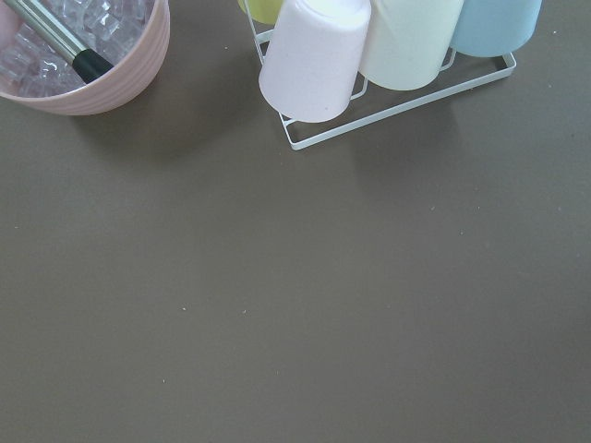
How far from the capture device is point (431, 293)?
0.383 m

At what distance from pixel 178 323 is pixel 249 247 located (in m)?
0.095

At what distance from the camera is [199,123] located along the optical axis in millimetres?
449

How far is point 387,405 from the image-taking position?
362 millimetres

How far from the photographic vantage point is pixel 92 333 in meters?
0.402

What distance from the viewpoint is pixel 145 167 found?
0.442 metres

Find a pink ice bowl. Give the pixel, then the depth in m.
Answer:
(138, 69), 0.395 m

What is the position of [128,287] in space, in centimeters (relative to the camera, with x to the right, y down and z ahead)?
(-16.0, 6.1, 41.0)

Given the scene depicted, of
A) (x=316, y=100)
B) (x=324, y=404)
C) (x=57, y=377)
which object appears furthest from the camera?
(x=57, y=377)

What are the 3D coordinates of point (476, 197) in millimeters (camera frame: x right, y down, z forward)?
(169, -24, 401)

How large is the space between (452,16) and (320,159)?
6.99 inches

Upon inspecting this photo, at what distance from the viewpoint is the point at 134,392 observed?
384mm

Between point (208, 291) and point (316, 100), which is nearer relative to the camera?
point (316, 100)

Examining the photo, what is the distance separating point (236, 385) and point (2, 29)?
0.416 m

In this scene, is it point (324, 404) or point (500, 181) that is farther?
point (500, 181)

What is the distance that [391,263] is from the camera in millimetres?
393

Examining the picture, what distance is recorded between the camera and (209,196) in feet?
1.401

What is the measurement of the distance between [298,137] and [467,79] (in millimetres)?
180
